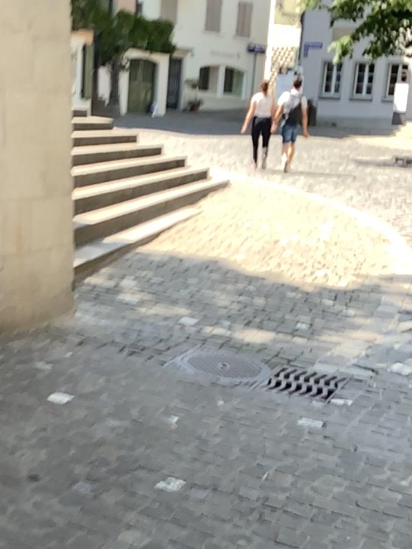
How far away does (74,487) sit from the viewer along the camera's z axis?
3233mm

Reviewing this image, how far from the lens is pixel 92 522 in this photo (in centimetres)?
298

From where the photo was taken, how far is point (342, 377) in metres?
4.94

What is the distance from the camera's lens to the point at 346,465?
3729 mm

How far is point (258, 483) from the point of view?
11.4ft

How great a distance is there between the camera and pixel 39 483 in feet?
10.6
